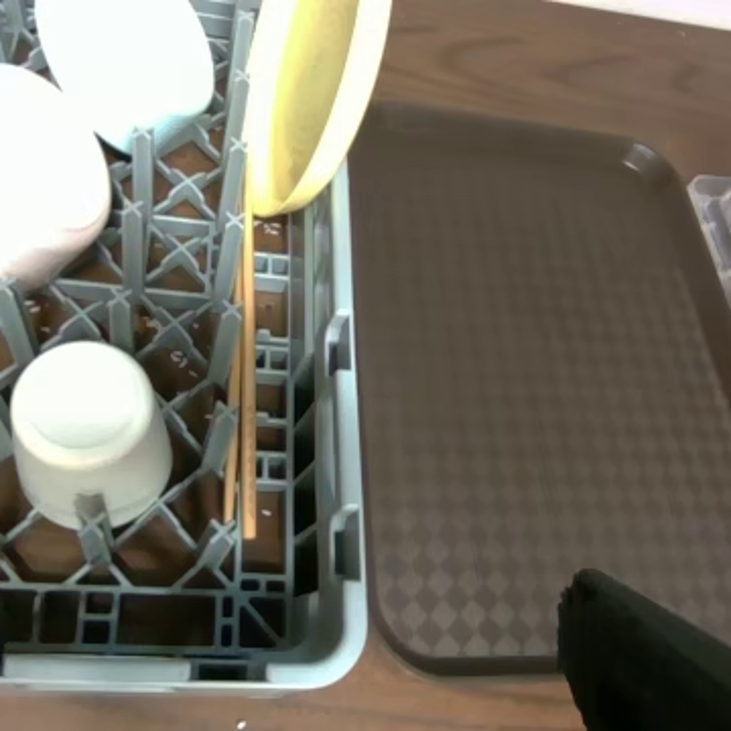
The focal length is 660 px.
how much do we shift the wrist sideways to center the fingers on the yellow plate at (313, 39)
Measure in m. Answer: Around 0.019 meters to the right.
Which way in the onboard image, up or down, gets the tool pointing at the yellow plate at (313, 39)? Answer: I'd say up.
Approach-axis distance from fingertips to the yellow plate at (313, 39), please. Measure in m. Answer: Something like 0.368 meters.
